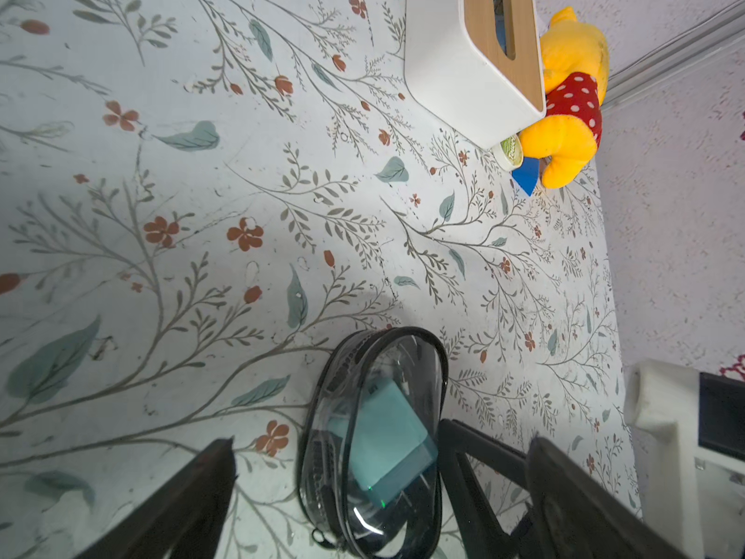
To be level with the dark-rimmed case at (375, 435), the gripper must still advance 4 centimeters.
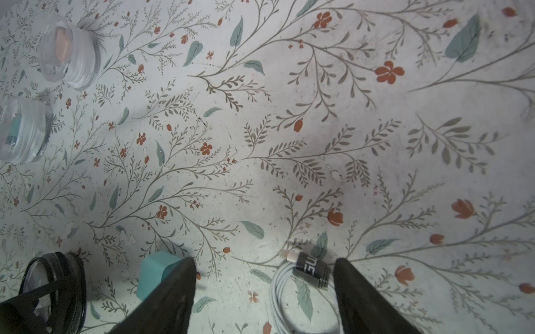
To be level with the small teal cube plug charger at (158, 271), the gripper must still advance 5 centimeters.
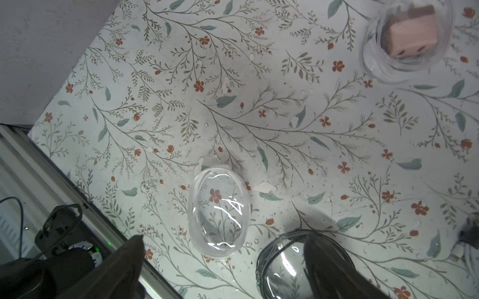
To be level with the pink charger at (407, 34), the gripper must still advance 18 centimeters.
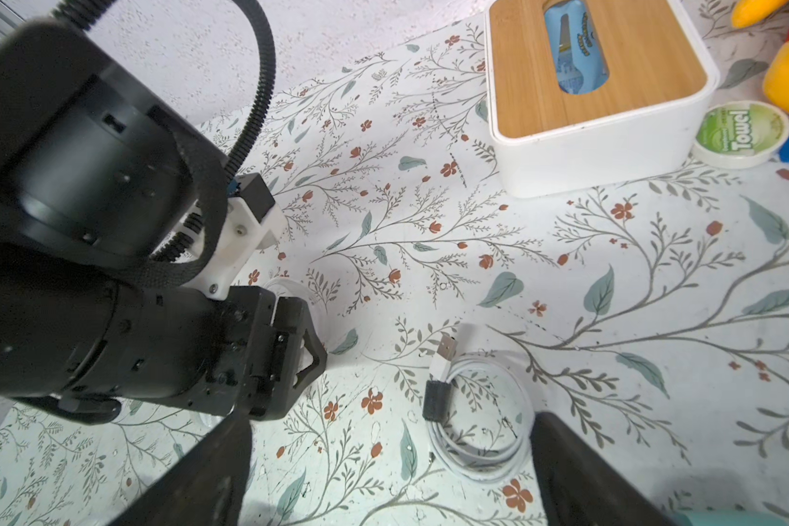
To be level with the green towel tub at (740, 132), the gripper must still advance 16 centimeters.
